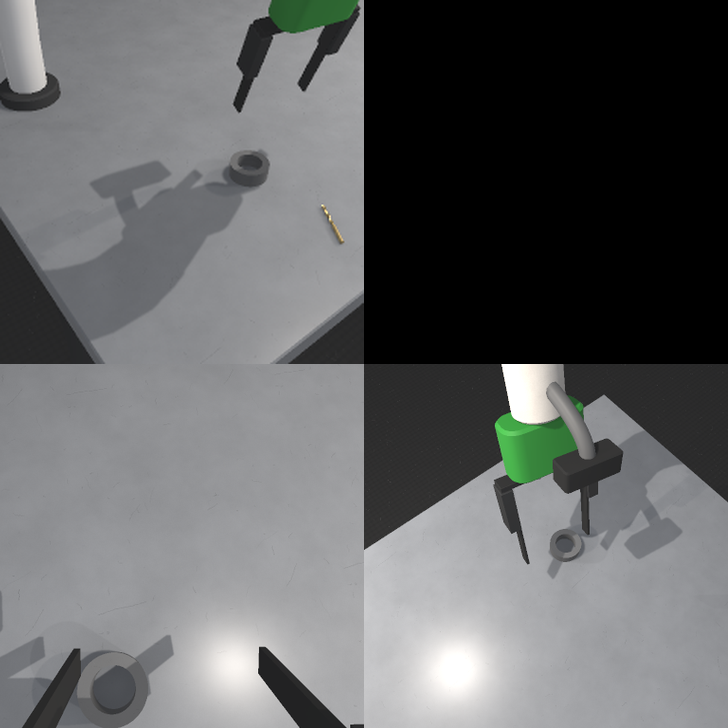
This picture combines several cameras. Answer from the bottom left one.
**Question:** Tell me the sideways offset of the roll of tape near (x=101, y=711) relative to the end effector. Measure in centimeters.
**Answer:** About 4.3 cm to the left.

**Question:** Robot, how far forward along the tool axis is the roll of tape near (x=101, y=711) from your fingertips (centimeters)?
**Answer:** About 5.3 cm along the axis.

